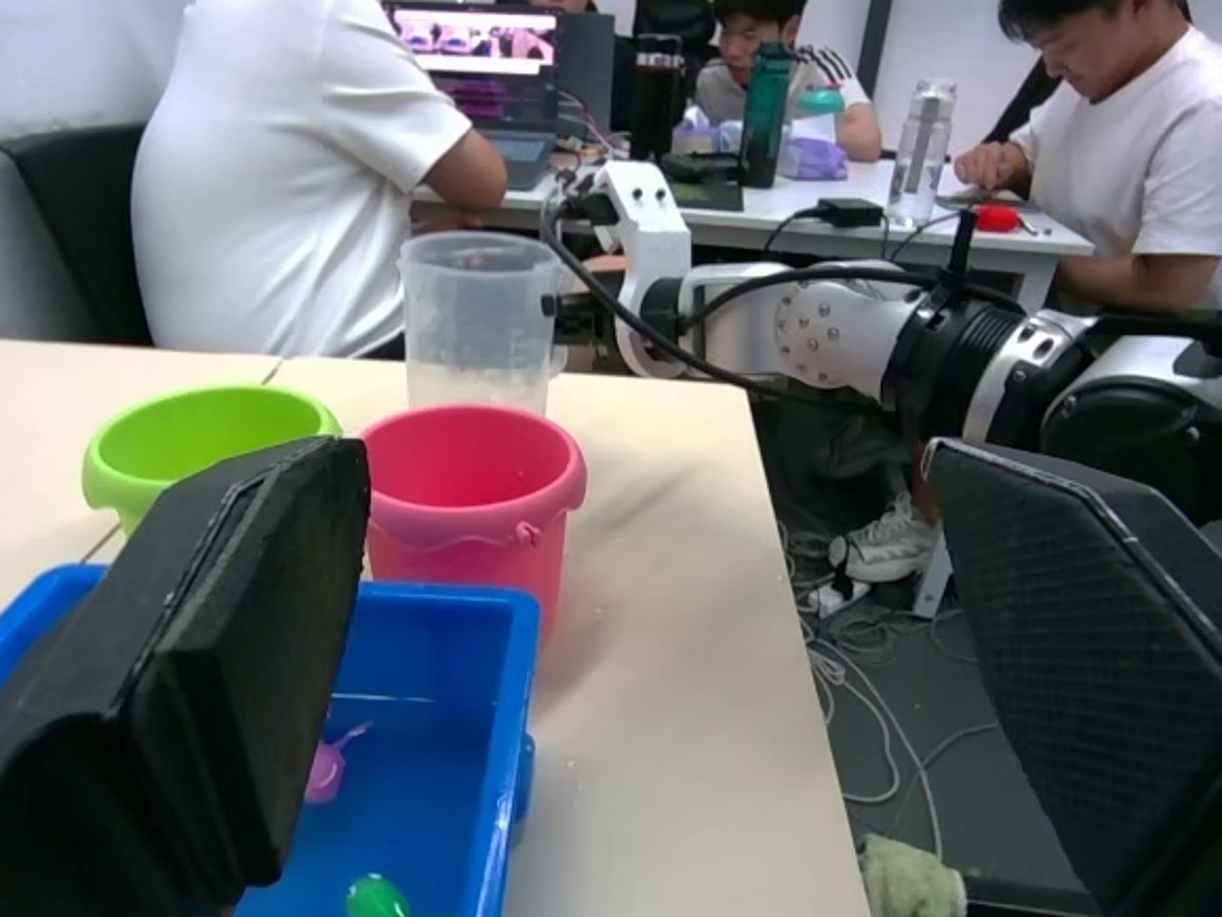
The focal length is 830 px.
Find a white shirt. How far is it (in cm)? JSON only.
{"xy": [300, 125], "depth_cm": 90.8}
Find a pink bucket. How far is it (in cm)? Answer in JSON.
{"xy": [477, 483], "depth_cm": 43.6}
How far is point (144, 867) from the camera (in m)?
0.062
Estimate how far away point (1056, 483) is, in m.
0.076
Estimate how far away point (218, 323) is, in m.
0.974
